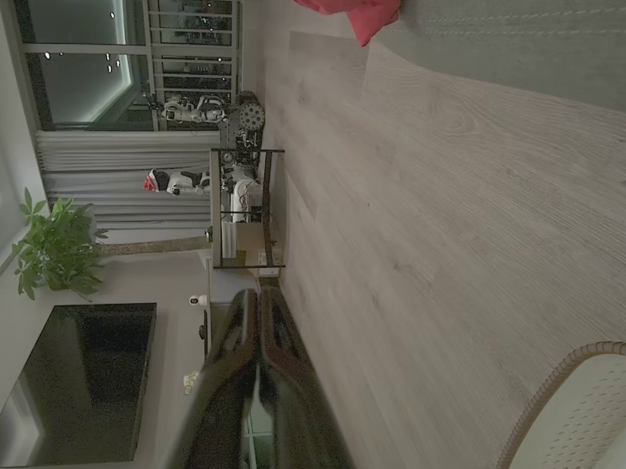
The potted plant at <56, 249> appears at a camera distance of 10.8ft.
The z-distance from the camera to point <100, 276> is 10.3ft.
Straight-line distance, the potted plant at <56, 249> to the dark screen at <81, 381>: 5.2ft.
